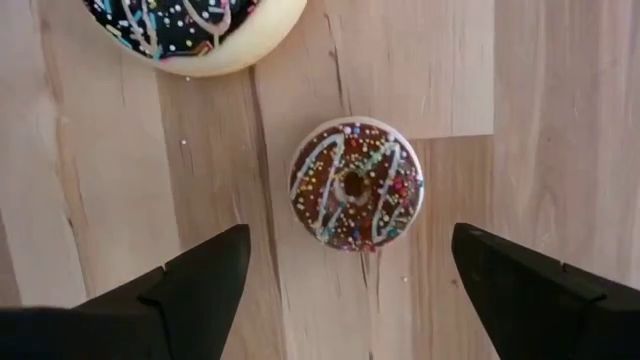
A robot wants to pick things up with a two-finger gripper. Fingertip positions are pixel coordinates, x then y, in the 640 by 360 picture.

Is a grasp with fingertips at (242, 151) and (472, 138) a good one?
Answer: Yes

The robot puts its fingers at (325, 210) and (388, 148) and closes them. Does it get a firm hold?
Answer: No

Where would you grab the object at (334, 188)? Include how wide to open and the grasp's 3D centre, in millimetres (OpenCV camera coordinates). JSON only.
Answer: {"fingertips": [[267, 161], [448, 200]], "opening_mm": 68, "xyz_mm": [11, 0, 120]}

